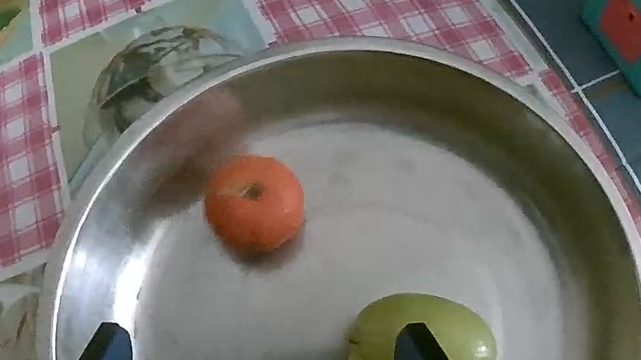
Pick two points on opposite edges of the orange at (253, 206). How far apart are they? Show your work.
Actual size: about 3.7 cm
Edge pixels: (204, 206), (304, 206)
Apparent size = 304 - 204 = 100 px
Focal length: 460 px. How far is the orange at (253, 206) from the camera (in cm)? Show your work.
Distance from the camera = focal length * actual size / apparent size = 460 * 3.7 / 100 = 17.0 cm
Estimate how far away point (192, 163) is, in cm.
18.4
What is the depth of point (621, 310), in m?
0.136
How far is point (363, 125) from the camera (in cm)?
19.1
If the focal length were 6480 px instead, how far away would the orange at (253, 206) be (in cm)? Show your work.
Distance from the camera = focal length * actual size / apparent size = 6480 * 3.7 / 100 = 239.8 cm
